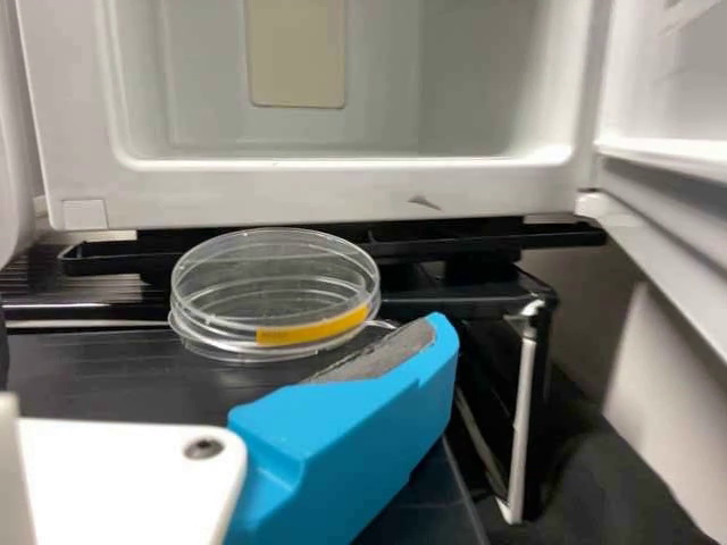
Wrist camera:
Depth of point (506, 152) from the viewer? ~39.6 cm.
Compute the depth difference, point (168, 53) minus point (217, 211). ~21.0 cm.
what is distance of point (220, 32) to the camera ~50.1 cm.
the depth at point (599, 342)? ~40.5 cm.
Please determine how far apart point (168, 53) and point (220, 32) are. ~5.5 cm.
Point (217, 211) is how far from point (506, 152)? ~23.1 cm.
